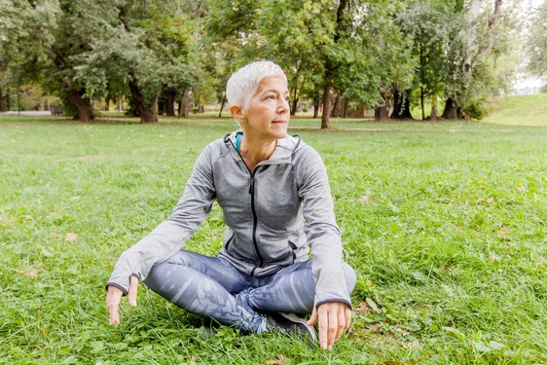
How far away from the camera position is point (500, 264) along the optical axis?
9.67 ft

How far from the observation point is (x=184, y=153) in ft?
30.7

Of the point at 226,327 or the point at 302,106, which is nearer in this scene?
the point at 226,327

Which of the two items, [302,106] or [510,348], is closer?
[510,348]

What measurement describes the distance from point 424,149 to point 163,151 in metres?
5.78

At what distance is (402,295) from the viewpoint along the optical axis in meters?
2.76

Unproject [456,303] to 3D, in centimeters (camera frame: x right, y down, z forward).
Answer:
(107, 71, 252)

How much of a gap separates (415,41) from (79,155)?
17089 millimetres

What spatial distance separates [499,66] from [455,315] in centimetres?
2627

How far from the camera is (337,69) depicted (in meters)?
15.1

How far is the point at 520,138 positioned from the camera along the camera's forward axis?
1212cm

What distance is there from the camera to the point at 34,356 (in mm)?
2212

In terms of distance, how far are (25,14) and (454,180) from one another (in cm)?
1700

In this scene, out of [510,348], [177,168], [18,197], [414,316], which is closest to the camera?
[510,348]

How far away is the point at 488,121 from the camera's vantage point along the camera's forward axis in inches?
1056

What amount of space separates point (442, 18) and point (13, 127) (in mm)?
19158

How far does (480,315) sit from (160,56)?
68.6 feet

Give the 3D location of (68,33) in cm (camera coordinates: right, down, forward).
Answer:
(-954, -693, 2023)

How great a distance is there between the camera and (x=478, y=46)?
20.1 m

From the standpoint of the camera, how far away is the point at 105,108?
56485 mm

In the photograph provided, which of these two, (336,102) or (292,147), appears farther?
(336,102)

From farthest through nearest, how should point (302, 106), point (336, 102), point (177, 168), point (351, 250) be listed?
point (302, 106) > point (336, 102) > point (177, 168) > point (351, 250)

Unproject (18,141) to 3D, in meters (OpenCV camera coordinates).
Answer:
(-7.02, -1.13, 11.98)
